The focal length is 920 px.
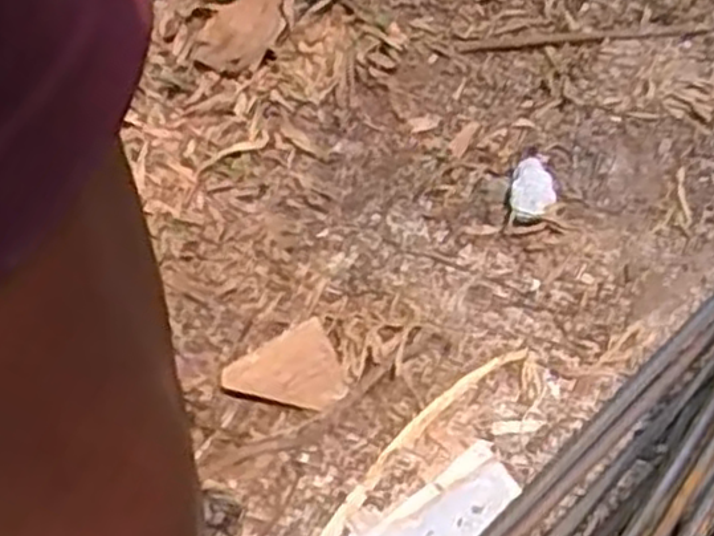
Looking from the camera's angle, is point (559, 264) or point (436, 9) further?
point (436, 9)

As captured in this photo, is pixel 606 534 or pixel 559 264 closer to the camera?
pixel 606 534

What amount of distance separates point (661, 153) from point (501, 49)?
0.147 m

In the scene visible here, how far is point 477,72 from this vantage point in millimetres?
691

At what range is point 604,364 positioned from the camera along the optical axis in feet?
1.899

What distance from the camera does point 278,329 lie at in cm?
61.6

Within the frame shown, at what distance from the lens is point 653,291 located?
59.6 centimetres

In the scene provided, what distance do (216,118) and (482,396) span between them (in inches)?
11.15

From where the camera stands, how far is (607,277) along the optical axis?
605 mm

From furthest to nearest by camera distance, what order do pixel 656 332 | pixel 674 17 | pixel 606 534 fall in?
pixel 674 17
pixel 656 332
pixel 606 534

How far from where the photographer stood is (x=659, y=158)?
649mm

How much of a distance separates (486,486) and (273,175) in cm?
26.6

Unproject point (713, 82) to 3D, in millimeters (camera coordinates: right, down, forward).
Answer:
(270, -141, 677)

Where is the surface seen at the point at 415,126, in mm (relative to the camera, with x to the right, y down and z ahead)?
(43, -104, 679)

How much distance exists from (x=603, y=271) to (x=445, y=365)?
0.415 feet

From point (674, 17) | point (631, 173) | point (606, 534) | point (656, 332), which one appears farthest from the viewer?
point (674, 17)

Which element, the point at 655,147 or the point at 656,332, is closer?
the point at 656,332

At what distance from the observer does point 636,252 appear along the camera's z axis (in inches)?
24.04

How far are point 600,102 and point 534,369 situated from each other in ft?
0.721

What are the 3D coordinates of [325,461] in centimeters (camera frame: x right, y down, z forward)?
(-1.9, 12.0, 57.9)

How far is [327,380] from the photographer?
0.583 meters

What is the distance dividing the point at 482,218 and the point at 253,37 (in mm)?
219

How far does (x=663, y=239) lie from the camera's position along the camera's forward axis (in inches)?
24.17
